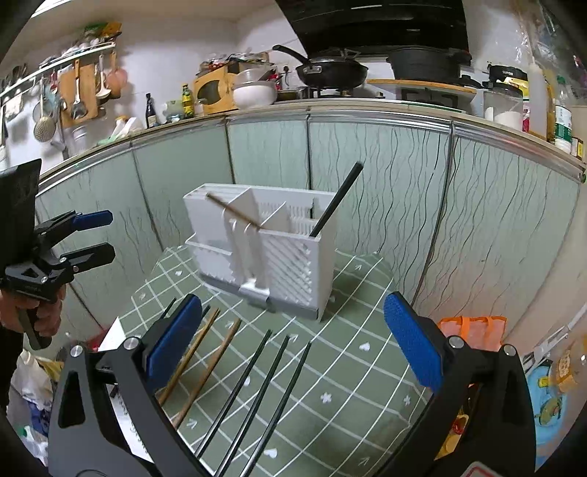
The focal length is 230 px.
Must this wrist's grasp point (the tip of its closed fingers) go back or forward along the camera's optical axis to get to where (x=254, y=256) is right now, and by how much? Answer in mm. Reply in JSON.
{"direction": "forward", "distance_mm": 178}

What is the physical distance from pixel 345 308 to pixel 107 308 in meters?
0.947

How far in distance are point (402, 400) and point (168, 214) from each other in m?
0.967

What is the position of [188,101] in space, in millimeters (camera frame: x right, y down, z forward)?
(-669, -867, 1166)

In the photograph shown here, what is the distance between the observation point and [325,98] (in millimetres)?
671

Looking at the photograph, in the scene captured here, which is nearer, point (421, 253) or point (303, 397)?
point (303, 397)

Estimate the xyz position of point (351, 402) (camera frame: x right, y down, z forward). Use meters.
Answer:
(0.075, 0.209, 0.216)

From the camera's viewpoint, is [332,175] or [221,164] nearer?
[332,175]

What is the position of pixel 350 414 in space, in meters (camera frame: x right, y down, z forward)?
(0.072, 0.218, 0.201)

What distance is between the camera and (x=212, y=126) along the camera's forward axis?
877 millimetres

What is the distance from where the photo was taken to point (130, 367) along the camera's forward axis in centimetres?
5.1

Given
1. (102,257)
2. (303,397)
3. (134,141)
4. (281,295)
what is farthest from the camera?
(134,141)

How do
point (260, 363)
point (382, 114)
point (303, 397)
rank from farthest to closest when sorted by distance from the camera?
point (382, 114), point (260, 363), point (303, 397)

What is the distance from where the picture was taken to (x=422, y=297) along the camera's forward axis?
0.652m

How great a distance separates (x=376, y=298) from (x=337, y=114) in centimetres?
52.5

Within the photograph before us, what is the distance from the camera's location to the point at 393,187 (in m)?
0.592

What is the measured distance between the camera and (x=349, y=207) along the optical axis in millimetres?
723

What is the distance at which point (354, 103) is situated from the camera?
553mm

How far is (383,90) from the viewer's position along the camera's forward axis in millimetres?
918

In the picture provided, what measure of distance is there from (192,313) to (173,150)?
886mm

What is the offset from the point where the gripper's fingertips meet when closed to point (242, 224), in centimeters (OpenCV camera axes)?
(-6.6, -5.1, 16.7)

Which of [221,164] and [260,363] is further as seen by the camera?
[221,164]

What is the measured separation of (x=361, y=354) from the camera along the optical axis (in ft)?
0.912

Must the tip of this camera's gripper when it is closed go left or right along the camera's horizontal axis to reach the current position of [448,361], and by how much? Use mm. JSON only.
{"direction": "right", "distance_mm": 55}

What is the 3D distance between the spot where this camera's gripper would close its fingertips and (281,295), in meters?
0.208

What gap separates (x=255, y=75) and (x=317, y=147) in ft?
1.460

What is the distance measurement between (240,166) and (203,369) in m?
0.881
